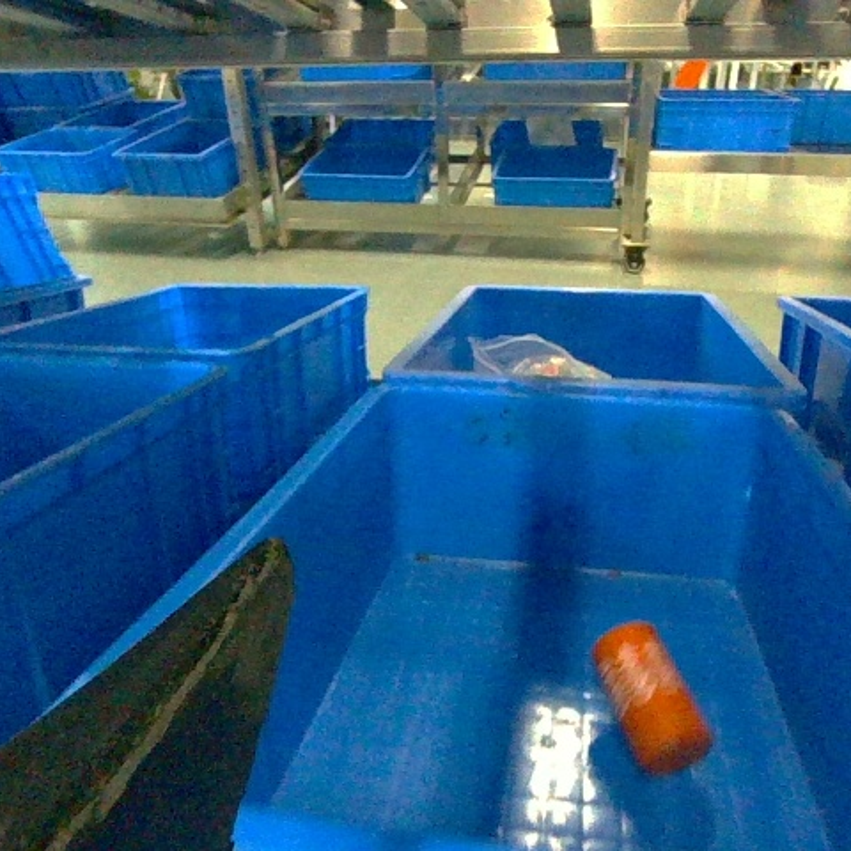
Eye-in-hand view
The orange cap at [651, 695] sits 36cm from the gripper's fingertips.
